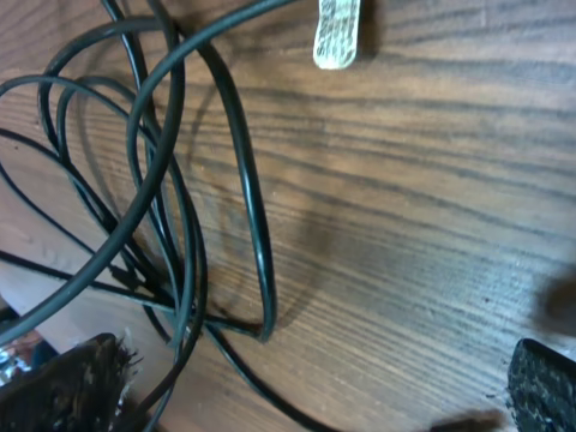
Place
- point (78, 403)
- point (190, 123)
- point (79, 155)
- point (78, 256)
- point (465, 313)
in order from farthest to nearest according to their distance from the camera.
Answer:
point (78, 256), point (79, 155), point (190, 123), point (465, 313), point (78, 403)

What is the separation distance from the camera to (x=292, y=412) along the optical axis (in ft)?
0.677

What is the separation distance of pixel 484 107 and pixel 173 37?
103mm

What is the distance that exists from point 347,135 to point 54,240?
0.361 meters

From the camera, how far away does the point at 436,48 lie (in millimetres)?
86

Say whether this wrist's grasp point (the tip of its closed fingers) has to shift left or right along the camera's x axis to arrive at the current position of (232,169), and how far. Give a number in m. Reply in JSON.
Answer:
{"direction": "left", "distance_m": 0.030}

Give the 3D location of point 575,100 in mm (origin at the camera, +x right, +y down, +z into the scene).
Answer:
(57, -23, 72)

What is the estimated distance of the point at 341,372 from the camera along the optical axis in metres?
0.163

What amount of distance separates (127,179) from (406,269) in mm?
166

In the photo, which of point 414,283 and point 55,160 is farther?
point 55,160

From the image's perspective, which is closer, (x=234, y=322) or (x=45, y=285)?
(x=234, y=322)

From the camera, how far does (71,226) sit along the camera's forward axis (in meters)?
0.326

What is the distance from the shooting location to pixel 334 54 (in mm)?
93

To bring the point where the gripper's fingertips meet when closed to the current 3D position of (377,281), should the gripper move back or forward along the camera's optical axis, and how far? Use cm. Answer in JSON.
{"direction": "forward", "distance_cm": 3.3}

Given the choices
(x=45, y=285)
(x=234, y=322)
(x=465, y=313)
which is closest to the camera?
(x=465, y=313)

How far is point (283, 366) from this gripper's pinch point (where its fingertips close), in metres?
0.107

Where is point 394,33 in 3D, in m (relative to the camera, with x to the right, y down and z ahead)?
(0.026, -0.044, 0.091)

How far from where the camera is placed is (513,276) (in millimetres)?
95

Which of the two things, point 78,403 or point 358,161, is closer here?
point 78,403

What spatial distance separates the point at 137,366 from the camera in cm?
37.8

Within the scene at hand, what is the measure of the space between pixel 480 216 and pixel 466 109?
2.7cm

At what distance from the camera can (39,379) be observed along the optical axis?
7.3 centimetres

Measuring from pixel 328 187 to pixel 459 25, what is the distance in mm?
60

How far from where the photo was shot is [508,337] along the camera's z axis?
0.103 meters

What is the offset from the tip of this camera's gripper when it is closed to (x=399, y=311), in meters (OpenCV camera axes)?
(0.029, -0.003, 0.032)

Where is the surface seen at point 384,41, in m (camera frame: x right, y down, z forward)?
(0.024, -0.043, 0.094)

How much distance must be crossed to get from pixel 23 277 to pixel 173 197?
0.514m
